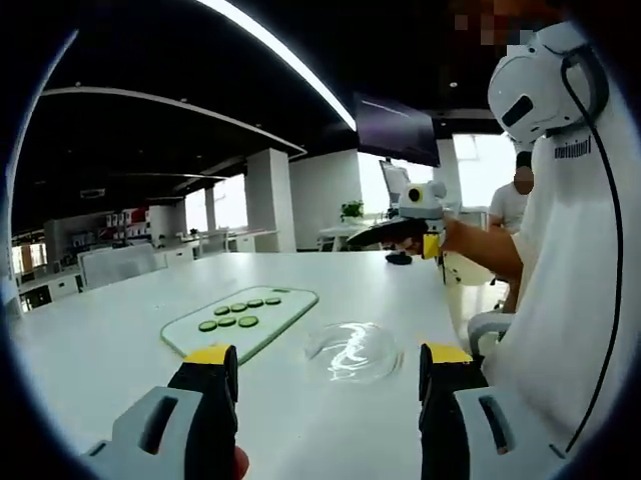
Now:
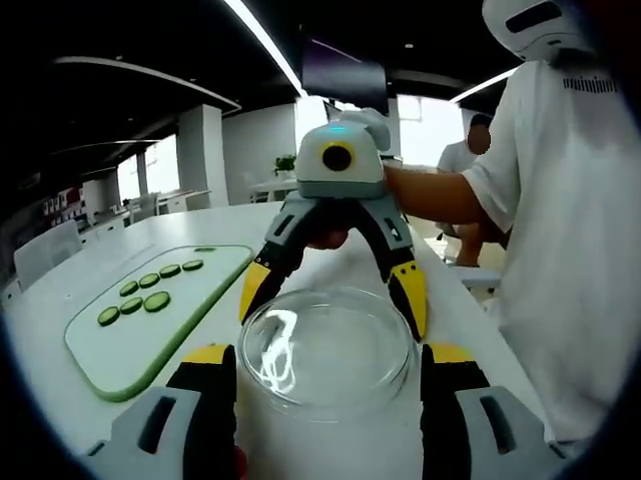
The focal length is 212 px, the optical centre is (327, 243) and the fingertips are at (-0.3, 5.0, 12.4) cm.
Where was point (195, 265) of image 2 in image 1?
[275, 301]
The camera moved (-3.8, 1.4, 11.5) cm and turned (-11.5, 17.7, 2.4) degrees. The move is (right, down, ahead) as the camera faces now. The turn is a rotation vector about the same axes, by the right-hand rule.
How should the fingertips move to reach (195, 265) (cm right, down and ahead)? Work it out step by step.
Same point in image 1: (275, 301)
Lens distortion: too large to triangulate
Depth ≈ 23.9 cm
Right of the camera ≈ -17.2 cm
Down from the camera ≈ 2.9 cm
Offset = (right, down, depth) - fingertips = (-17.2, 2.9, 23.9) - (-0.3, 5.0, 12.4) = (-16.9, -2.1, 11.5) cm
Between the fingers? no
